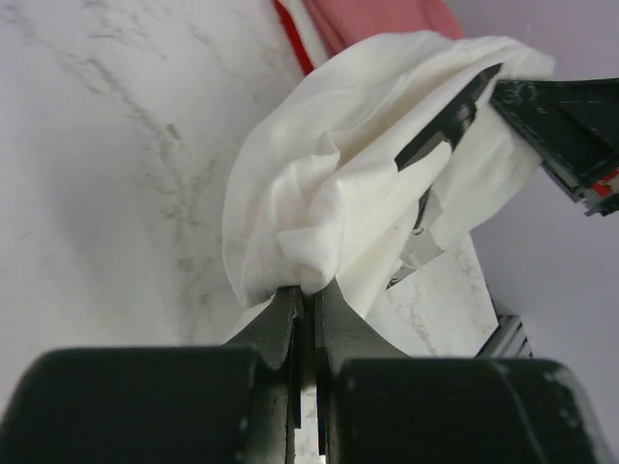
lens-to-point (353, 325) distance: 9.1cm
point (85, 210) vs point (389, 264) farther: point (85, 210)
range offset point (375, 319) behind point (480, 420): 38.8cm
point (565, 308) compared to point (581, 139), nearer: point (581, 139)
point (389, 264) distance from point (565, 308): 57.7cm
3D dist point (375, 319) to point (353, 325): 34.0cm
